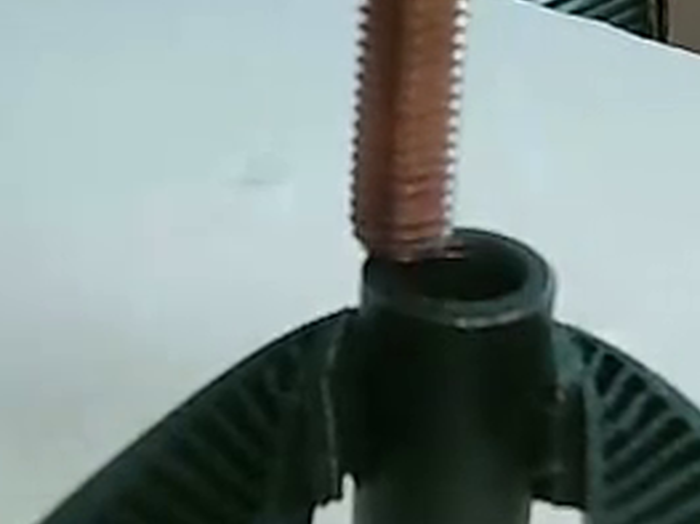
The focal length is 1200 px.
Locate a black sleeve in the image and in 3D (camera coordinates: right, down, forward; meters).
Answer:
(445, 432), at (0.010, 0.018, 0.127)

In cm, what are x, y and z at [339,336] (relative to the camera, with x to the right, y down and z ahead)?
(-0.1, 0.8, 13.4)

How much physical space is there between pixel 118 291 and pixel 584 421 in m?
0.275

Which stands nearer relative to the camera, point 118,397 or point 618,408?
point 618,408

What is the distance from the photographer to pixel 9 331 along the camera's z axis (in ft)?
1.192

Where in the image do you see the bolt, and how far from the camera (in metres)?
(408, 46), 0.122 metres

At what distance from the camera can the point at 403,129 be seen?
0.122 metres

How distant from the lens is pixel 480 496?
5.17 inches

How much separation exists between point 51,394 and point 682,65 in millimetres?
313

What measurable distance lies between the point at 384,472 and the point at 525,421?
1.6 cm

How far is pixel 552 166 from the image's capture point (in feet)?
1.453

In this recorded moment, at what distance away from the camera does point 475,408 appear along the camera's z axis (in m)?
0.126

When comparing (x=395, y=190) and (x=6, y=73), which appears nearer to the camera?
(x=395, y=190)

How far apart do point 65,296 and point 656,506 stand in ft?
0.973

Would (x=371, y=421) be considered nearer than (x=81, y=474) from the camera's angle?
Yes

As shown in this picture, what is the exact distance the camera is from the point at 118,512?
0.339ft

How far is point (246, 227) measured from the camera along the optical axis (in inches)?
16.11

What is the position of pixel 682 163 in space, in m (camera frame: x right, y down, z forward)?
(0.126, -0.037, 0.444)

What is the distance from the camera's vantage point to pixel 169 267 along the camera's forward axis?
0.389 metres
